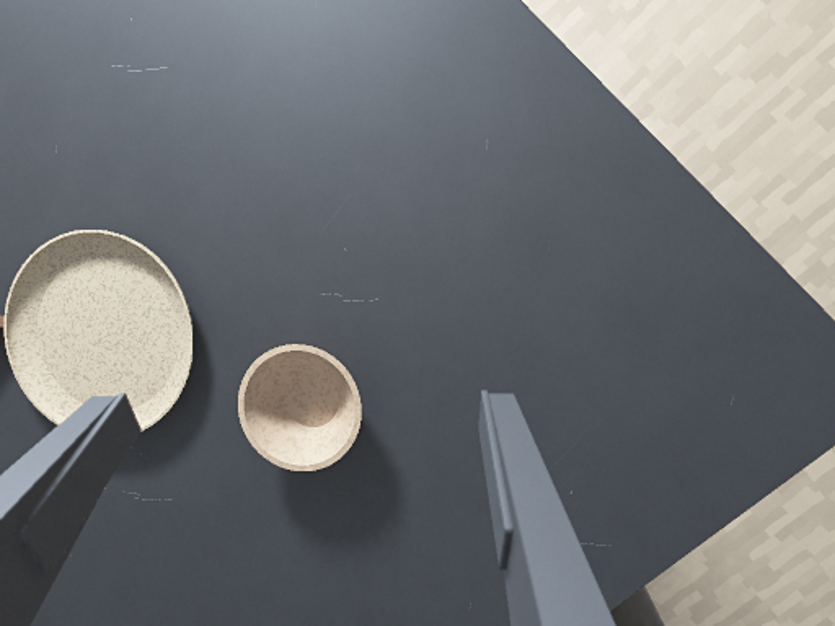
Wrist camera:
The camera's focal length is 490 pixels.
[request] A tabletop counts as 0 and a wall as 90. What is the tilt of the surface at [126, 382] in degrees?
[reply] about 0 deg
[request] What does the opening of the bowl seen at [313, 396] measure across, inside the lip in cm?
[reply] about 9.0 cm
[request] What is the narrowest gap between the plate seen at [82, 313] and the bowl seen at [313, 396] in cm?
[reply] about 5.7 cm
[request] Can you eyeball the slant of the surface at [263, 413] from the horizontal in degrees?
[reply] about 51 deg
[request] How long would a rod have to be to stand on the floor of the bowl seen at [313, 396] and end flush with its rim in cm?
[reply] about 2.7 cm
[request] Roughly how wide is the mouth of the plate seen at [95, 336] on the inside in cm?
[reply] about 17.6 cm
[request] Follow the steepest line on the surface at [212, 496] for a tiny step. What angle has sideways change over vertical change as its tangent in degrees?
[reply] about 90 deg
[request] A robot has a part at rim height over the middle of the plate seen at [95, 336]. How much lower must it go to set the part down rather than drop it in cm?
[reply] about 1.2 cm
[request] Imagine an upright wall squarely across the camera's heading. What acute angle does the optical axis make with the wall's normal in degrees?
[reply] about 80 deg
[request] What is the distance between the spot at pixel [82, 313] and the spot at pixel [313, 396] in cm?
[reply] about 22.3 cm
